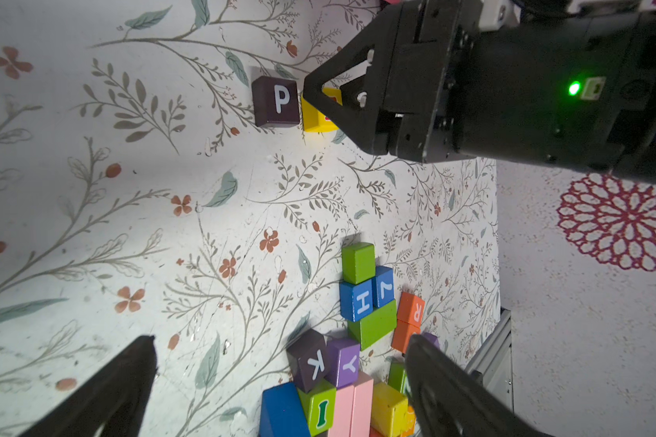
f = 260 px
Which way should the end effector shift to line up with the green block located at (377, 325), left or right?
Right
How far should I advance the hand so its fingertips are level with the green block located at (377, 325)?
4.5 inches
